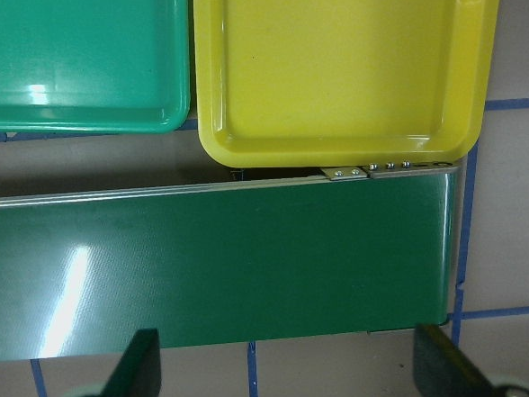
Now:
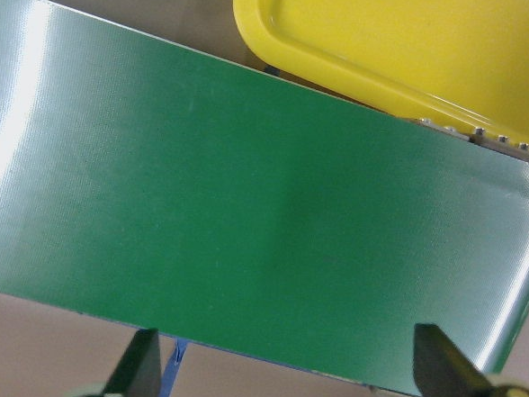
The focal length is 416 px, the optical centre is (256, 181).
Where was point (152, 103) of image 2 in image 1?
[180, 227]
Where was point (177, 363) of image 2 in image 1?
[253, 351]
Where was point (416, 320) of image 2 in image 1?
[378, 288]
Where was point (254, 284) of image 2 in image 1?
[274, 300]
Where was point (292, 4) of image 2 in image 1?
[238, 118]
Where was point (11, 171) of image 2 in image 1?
[121, 288]
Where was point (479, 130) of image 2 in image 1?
[374, 167]
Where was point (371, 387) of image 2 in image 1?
[368, 332]
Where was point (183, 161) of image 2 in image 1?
[208, 250]
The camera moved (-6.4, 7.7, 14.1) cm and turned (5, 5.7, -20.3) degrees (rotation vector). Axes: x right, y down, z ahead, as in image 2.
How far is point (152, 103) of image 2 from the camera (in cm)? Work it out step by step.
Match in image 1: (180, 227)
Lens distortion: small
With the camera's turn undone = (180, 227) rotated by (-5, -5.7, 20.3) degrees = (118, 227)
Parallax in y = 227 − 103 = 124 px
Pixels from centre = 227 − 181 = 46 px
Depth = (focal length × move down − pixels from centre × move ahead) ÷ parallax = (416 × 7.7 − 46 × 14.1) ÷ 124 = (3203.2 − 648.6) ÷ 124 = 2554.6 ÷ 124 = 20.6 cm
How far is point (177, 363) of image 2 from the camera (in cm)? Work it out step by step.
Match in image 1: (253, 351)
Lens distortion: small
With the camera's turn undone = (253, 351) rotated by (-5, -5.7, 20.3) degrees = (143, 377)
Parallax in x = 143 − 177 = -34 px
Pixels from centre = 143 − 256 = -113 px
Depth = (focal length × move right − pixels from centre × move ahead) ÷ parallax = (416 × (-6.4) − (-113) × 14.1) ÷ (-34) = (-2662.4 − (-1593.3)) ÷ (-34) = -1069.1 ÷ (-34) = 31.4 cm
